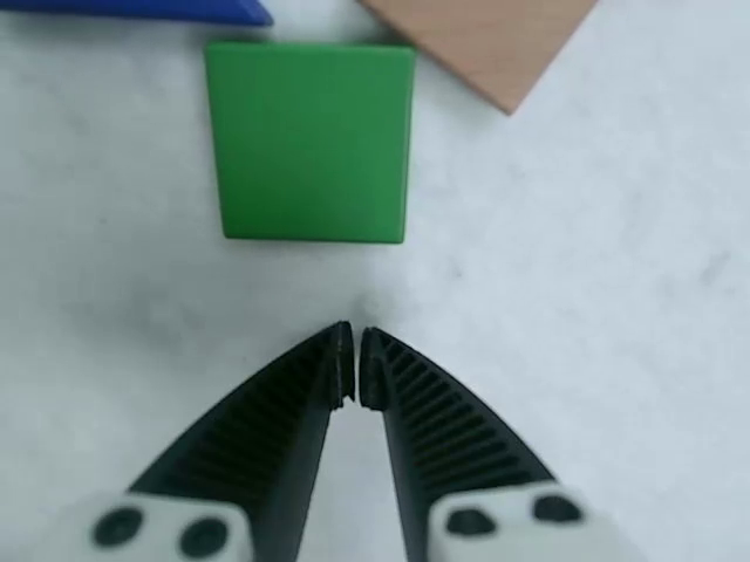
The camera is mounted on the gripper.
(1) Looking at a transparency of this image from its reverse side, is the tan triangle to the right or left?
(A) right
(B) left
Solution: B
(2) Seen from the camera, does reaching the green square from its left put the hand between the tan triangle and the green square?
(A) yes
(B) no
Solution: B
